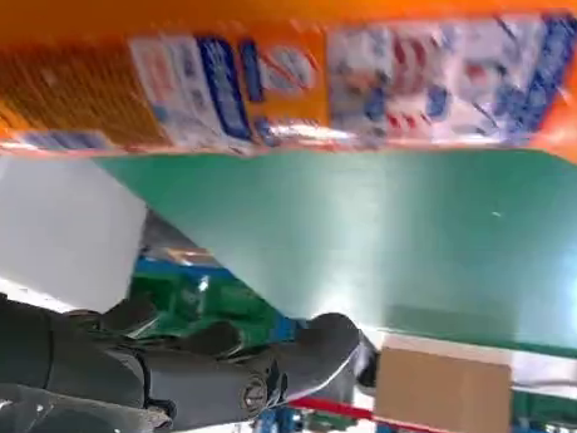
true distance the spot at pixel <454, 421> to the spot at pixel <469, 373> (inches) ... 3
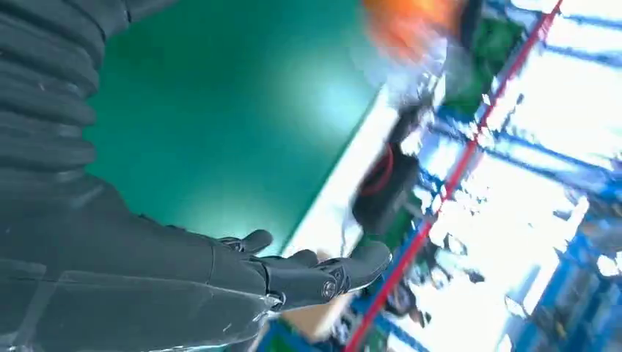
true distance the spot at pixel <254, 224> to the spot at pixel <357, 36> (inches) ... 15
